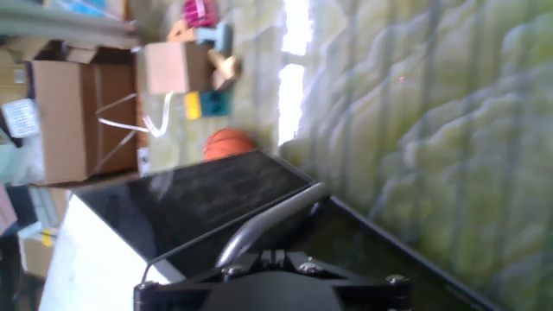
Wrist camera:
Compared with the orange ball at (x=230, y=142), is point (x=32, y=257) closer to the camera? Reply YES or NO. NO
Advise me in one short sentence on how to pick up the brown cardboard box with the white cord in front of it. Move the white cord clear first, then grip the box firmly by its sides without crushing it.
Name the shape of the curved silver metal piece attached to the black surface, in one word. Tubular
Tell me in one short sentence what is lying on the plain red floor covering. The floor covering isn't plain red but a patterned, shiny green, and there are boxes and small colourful items on it.
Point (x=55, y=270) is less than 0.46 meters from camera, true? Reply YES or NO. YES
